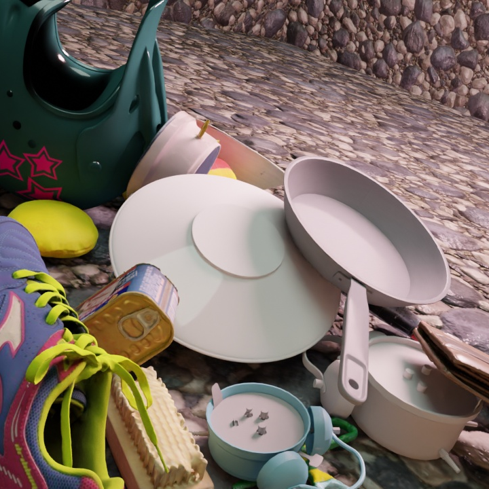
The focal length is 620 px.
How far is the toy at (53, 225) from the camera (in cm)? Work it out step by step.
Edge pixels: (8, 216), (90, 216)
Actual size: about 8.7 cm
Size in the image = 90 - 8 = 82 px
Distance = focal length * actual size / size in the image = 620 * 8.7 / 82 = 65.8 cm
